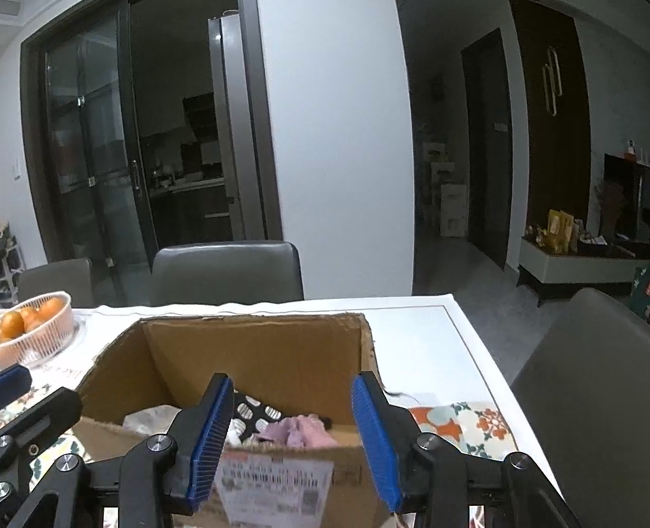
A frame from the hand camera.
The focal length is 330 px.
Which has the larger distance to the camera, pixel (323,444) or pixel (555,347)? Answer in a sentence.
Between pixel (323,444) and pixel (555,347), the one lying at greater depth is pixel (555,347).
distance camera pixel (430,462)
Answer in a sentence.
The estimated depth of pixel (430,462) from the camera is 6.7 centimeters.
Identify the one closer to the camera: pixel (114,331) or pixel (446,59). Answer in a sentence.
Of pixel (114,331) and pixel (446,59), the camera is closer to pixel (114,331).
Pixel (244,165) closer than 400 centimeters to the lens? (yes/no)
Yes
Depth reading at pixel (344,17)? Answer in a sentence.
The depth of pixel (344,17) is 108.9 centimeters.
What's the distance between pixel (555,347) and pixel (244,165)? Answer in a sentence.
Pixel (555,347) and pixel (244,165) sit about 144.7 centimeters from each other.
